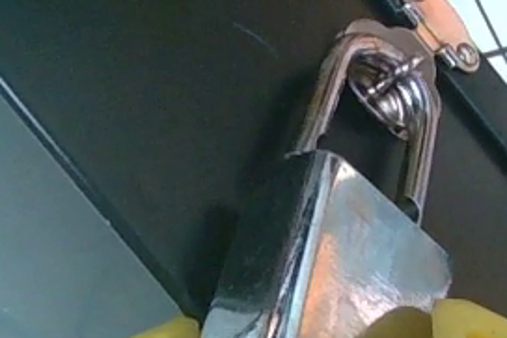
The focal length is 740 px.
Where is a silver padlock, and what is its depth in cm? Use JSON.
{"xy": [334, 279], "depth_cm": 8.3}
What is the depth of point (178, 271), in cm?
9.2
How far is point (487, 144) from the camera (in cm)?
13.9
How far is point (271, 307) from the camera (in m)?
0.078
